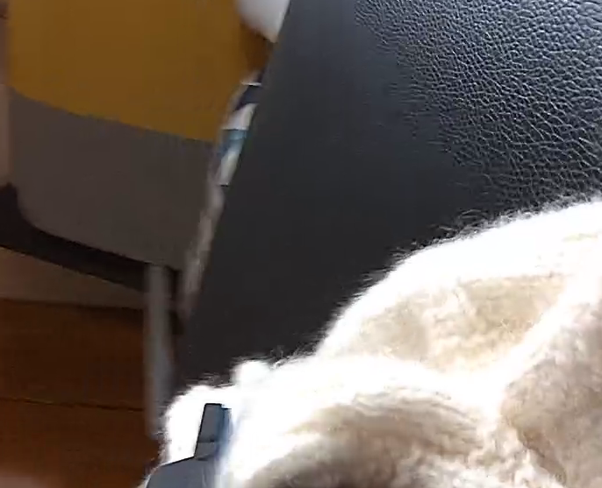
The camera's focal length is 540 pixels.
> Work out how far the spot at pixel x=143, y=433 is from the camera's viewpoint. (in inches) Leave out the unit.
56.0
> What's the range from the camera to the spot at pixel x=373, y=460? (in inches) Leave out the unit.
3.5
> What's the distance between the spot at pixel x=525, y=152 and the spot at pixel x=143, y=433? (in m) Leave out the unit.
1.503
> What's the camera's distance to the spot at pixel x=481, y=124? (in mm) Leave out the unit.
132
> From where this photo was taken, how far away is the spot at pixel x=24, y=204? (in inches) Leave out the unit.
45.5
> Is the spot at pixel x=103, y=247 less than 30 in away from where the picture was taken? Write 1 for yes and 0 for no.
0
